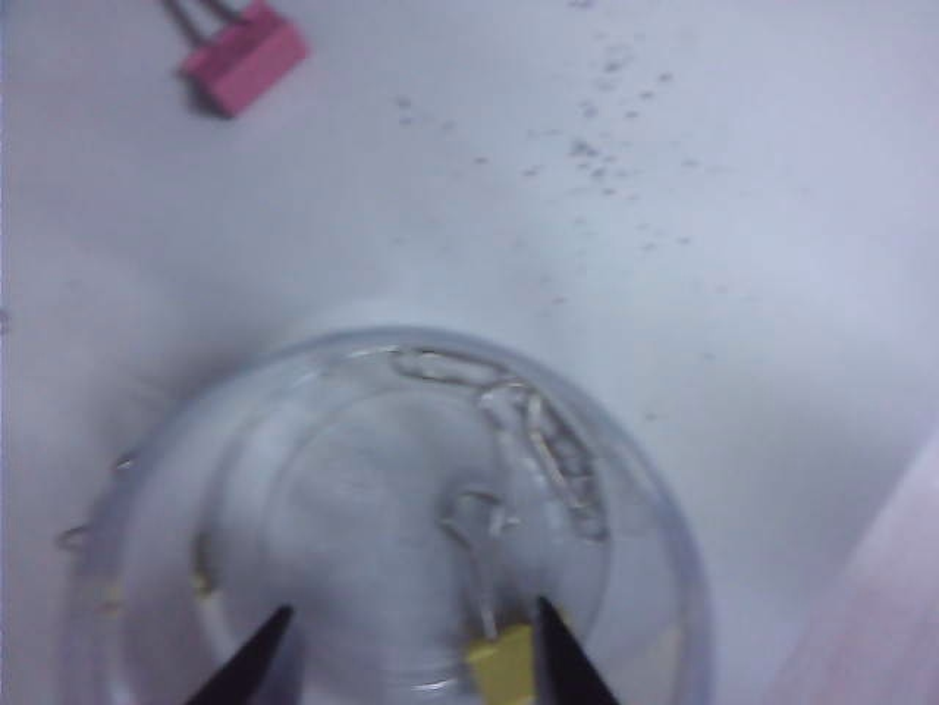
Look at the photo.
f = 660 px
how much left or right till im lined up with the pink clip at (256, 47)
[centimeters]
4.5 centimeters left.

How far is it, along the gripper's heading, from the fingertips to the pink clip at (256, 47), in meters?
0.108 meters.

